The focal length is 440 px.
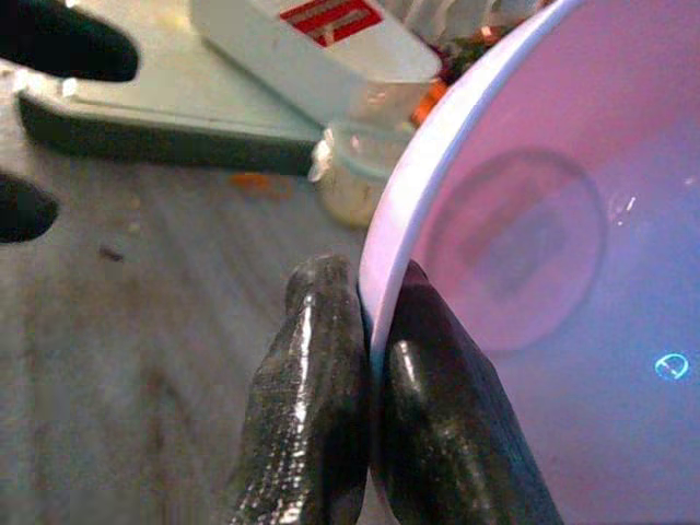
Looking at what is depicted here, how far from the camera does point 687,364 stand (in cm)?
14.2

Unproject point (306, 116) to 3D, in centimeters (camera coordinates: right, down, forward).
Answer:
(-2.9, -9.5, 30.1)

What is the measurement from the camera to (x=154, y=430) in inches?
5.40

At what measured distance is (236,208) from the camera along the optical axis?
0.235 metres

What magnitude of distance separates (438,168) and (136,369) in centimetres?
13.1

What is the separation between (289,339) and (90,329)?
0.122 m

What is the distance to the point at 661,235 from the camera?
140 millimetres

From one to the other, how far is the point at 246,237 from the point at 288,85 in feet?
0.481

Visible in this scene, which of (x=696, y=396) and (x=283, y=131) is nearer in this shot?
(x=696, y=396)

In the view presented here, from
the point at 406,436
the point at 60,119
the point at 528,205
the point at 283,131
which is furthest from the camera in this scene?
the point at 283,131

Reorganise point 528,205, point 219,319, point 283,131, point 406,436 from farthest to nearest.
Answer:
point 283,131 > point 219,319 > point 528,205 > point 406,436

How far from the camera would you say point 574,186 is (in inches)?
5.18

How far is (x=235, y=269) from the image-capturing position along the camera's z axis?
0.200m

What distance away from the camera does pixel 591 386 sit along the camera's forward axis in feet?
0.474

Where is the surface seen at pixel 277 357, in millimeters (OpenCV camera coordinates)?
(-11, 15, 65)

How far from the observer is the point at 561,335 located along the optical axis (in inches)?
5.61

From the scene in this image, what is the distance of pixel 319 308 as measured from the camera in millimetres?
68

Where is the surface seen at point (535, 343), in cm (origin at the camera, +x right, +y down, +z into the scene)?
(5.9, 2.8, 14.1)

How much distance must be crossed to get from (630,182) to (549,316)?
0.047 m

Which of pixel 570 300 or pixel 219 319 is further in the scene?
pixel 219 319

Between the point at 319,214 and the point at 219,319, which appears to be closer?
the point at 219,319

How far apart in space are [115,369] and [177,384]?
21 millimetres
